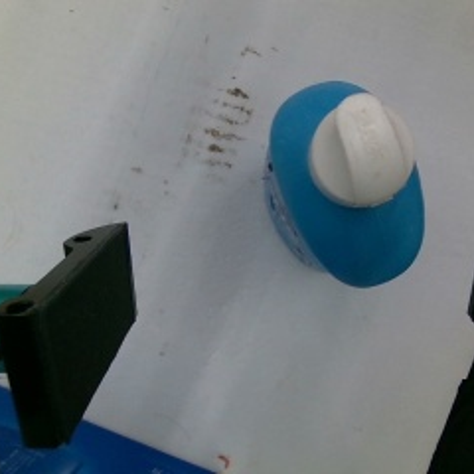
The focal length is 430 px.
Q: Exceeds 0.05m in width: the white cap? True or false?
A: false
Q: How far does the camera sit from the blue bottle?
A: 0.137m
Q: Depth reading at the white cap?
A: 0.125m
